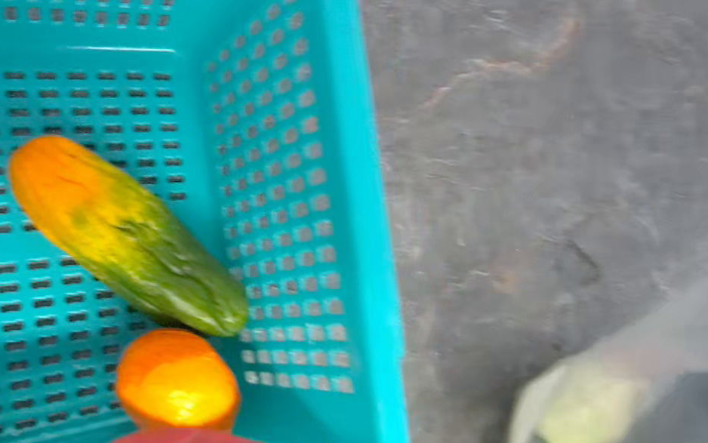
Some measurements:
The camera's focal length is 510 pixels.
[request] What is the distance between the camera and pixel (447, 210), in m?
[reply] The camera is 0.380 meters from pixel (447, 210).
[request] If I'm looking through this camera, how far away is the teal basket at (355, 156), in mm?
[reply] Maybe 217 millimeters.
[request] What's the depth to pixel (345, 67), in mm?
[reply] It's 219 millimeters away.
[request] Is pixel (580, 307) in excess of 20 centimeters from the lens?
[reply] Yes
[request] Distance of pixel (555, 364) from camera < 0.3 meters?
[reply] No
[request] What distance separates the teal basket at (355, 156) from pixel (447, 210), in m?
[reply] About 0.176 meters, straight-line.
